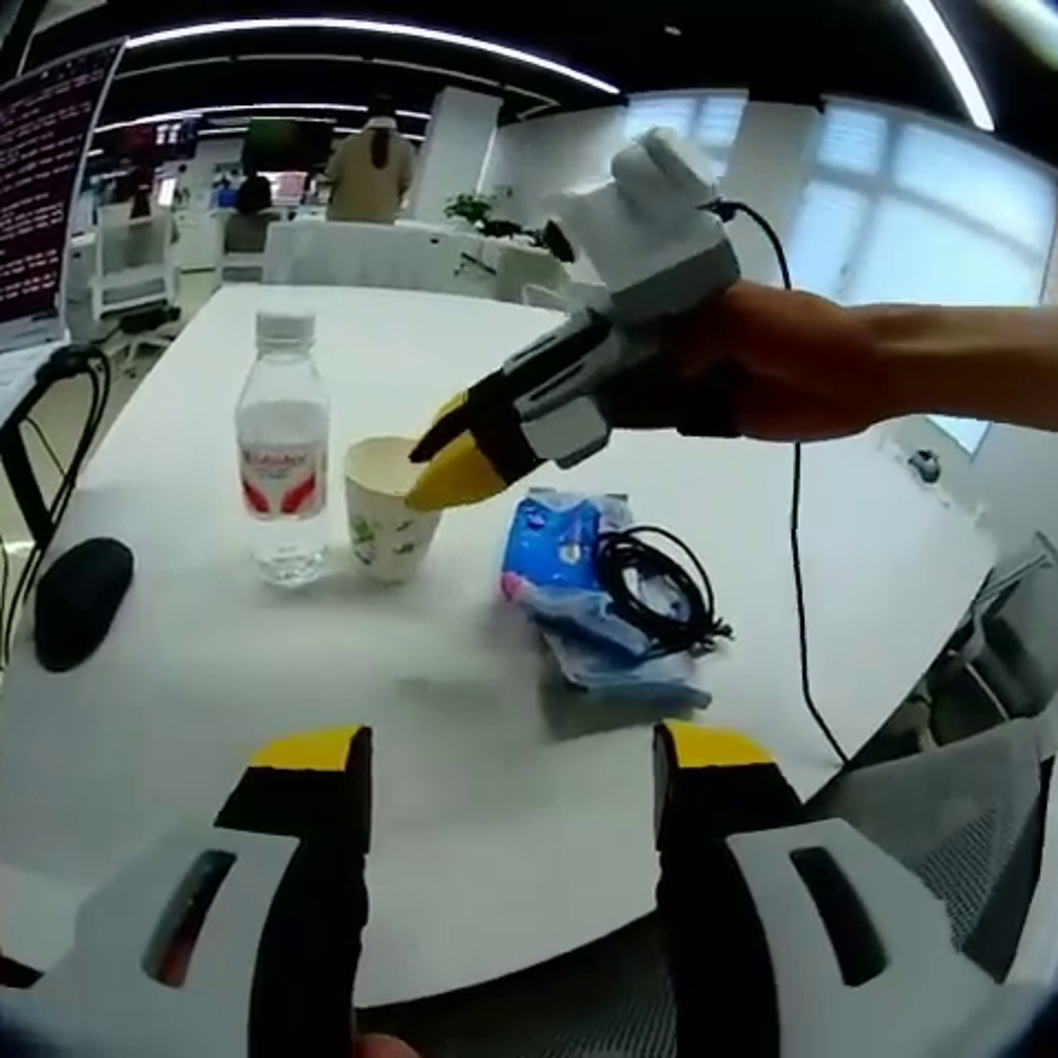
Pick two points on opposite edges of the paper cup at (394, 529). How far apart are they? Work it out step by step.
Real size ≈ 9.5 cm
Edge pixels: (386, 436), (399, 581)
Apparent size = √((399 - 386)² + (581 - 436)²) = 146 px
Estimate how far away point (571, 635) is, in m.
0.286
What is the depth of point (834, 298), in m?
2.045
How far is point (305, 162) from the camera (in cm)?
222.9
